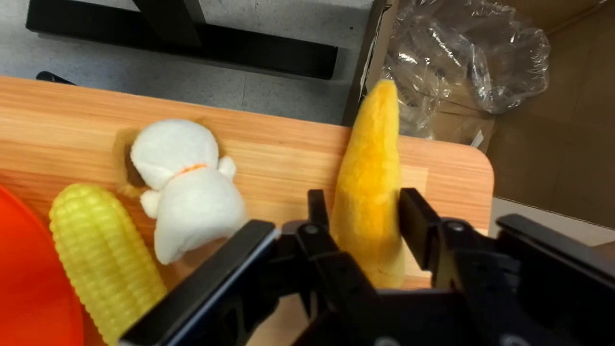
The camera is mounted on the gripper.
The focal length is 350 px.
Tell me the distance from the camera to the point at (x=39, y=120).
Around 6.9 inches.

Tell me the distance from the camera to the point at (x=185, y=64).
Around 29.7 inches.

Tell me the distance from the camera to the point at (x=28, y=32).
Around 28.5 inches.

